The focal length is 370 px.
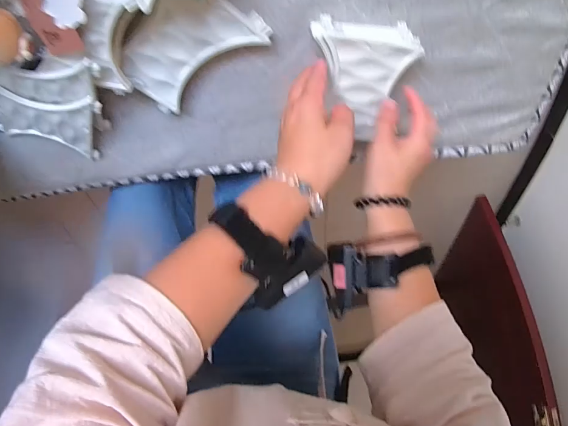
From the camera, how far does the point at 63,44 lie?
0.863ft

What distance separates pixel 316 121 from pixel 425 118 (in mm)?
141

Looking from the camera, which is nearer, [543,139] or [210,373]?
[210,373]

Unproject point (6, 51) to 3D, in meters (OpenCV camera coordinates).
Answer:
(-0.250, -0.147, 0.244)

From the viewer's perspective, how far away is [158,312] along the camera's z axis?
230 millimetres

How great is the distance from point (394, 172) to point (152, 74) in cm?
26.1

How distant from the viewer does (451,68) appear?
380mm

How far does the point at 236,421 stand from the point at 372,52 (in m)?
0.337

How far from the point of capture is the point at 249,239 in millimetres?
266

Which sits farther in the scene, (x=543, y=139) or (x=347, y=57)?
(x=543, y=139)

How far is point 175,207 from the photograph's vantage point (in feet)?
1.738

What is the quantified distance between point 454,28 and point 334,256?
28.4cm

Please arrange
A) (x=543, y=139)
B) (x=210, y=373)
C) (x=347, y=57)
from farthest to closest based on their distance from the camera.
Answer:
(x=543, y=139)
(x=210, y=373)
(x=347, y=57)

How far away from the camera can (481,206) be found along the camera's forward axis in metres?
1.225

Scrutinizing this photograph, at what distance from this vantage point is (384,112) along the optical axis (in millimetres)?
366

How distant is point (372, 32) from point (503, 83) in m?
0.206

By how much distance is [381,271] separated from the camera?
35.6 cm

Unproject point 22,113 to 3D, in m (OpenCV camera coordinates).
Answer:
(-0.294, -0.113, 0.333)

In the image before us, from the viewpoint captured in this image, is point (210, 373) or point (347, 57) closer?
point (347, 57)

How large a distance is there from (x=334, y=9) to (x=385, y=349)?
0.328m

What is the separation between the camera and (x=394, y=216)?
35.6 cm

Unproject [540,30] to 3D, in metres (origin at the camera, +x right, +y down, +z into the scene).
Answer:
(0.306, -0.213, 0.323)

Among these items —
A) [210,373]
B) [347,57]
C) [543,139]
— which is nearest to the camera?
[347,57]
